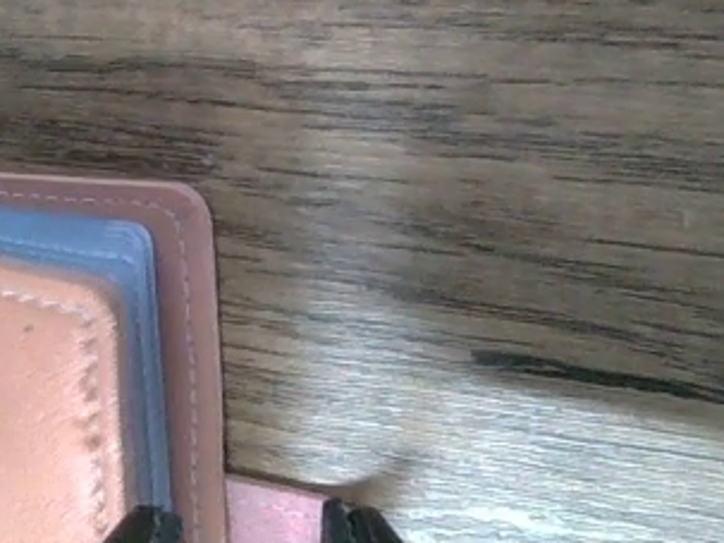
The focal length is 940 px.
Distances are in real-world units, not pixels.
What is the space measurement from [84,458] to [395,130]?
5.2cm

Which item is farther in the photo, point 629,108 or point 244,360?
point 244,360

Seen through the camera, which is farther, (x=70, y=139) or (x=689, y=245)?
(x=70, y=139)

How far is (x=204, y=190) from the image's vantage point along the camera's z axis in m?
0.119

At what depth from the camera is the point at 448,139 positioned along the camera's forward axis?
0.349 ft

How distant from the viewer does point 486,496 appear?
0.119 meters

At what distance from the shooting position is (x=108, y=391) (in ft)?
0.334

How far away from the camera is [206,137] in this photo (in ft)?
0.381

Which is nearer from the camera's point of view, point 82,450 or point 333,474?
point 82,450

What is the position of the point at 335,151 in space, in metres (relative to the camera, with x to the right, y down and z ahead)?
(-0.003, -0.014, 0.111)

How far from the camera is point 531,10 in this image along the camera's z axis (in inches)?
3.90

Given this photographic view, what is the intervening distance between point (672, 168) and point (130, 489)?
69mm

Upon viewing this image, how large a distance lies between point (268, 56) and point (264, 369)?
4.1 centimetres

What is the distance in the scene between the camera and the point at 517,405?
11.4 cm

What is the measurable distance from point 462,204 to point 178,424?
4.4 centimetres

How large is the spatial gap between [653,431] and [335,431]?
3.9cm

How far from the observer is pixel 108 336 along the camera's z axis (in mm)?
101

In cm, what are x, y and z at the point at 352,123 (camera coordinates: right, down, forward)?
(-0.1, -1.7, 10.9)

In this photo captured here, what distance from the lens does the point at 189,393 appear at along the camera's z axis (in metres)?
0.119

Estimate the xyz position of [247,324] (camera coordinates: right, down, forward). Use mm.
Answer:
(-15, 7, 123)

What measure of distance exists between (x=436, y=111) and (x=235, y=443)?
2.15 inches
